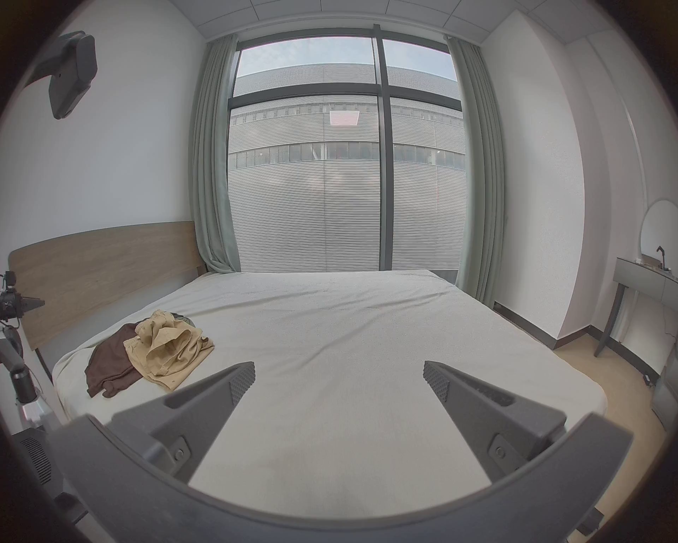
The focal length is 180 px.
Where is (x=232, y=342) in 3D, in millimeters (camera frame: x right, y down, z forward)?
(-374, 247, 569)

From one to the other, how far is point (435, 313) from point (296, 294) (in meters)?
0.719

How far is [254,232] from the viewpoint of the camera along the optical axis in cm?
151.2

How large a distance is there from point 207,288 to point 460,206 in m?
2.101

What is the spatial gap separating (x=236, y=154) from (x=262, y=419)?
72.96 inches

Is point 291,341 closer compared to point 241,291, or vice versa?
point 291,341

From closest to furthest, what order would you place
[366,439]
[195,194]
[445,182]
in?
[366,439] → [195,194] → [445,182]

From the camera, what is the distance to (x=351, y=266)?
64.58 inches

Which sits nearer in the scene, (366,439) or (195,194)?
(366,439)

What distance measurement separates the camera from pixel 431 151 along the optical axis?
1.288 meters

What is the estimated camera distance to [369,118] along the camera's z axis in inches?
51.57

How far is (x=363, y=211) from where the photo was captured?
1.523 meters

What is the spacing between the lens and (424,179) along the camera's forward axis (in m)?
1.345

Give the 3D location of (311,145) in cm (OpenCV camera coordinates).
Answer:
(-23.3, -106.6, 135.6)

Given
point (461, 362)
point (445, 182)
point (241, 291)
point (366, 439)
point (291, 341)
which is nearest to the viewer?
point (366, 439)

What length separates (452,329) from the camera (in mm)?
615

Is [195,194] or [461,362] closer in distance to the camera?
[461,362]

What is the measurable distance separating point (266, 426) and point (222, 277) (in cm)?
131.3

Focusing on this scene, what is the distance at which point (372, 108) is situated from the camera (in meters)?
1.286

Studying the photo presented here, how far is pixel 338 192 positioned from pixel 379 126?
0.717m

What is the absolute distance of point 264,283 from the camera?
3.921 ft

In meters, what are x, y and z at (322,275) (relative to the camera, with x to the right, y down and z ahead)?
(-0.123, 0.030, 1.359)

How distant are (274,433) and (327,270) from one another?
1.399 meters
